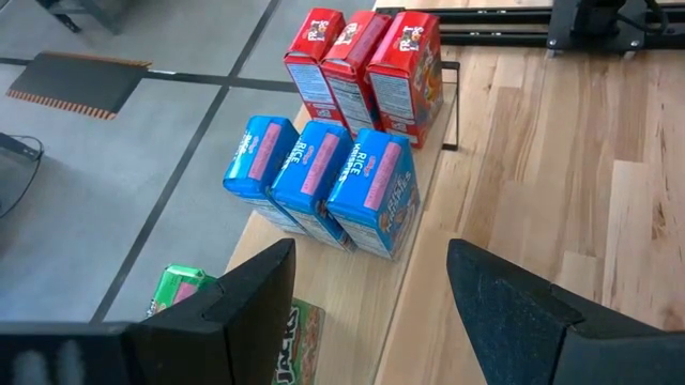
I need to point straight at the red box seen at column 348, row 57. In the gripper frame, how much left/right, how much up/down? 0.8 cm left; 6.6 cm up
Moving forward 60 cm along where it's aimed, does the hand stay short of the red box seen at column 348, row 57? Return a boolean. false
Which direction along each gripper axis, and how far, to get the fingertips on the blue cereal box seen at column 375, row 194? 1.1 cm right; 2.8 cm down; 13.7 cm forward
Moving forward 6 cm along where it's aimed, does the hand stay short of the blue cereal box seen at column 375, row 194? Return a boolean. true
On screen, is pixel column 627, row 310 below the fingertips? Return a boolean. true
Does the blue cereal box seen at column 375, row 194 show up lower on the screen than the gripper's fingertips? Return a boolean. false
